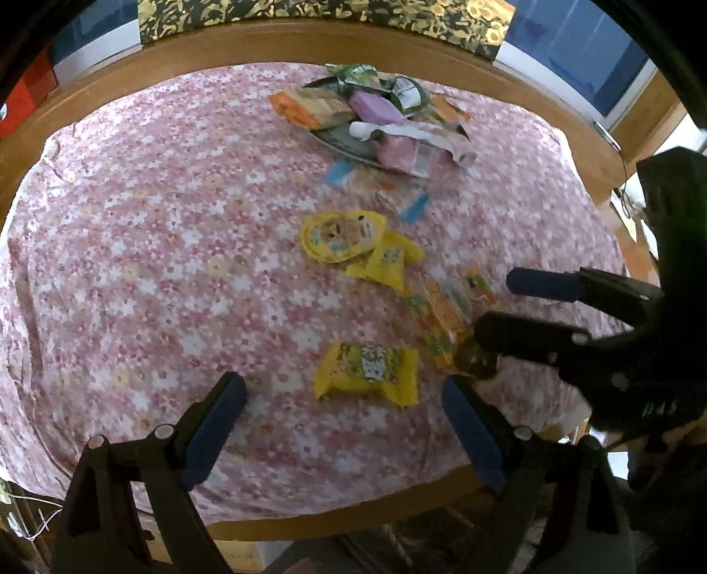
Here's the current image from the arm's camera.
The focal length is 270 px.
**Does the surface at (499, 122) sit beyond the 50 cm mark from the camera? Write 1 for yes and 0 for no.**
0

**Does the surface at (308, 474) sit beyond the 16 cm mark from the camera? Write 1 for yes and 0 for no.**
0

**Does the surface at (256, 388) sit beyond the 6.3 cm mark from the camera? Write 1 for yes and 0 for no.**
1

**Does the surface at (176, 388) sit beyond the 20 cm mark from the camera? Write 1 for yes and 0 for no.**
0

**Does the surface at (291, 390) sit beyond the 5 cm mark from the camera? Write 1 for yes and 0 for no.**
1

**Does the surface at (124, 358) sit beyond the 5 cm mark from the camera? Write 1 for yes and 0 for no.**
1

